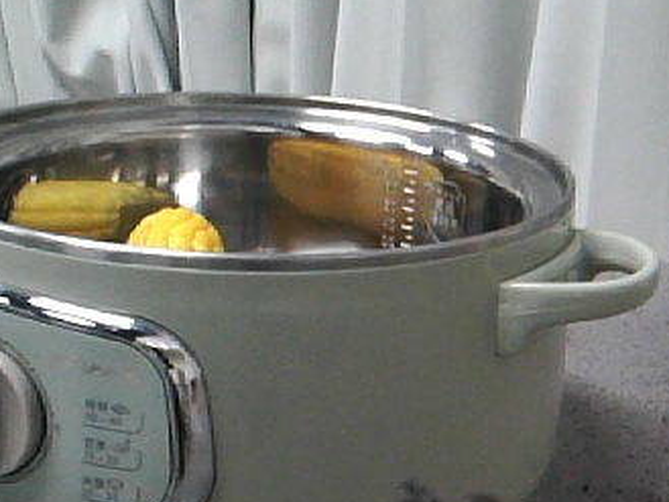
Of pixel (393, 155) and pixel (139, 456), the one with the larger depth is pixel (393, 155).
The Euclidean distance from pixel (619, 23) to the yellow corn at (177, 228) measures 15.4 in.
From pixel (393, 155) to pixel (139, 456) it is 8.8 in.
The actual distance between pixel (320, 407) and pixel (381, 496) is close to 1.5 in.
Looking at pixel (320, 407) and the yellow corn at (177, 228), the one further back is the yellow corn at (177, 228).
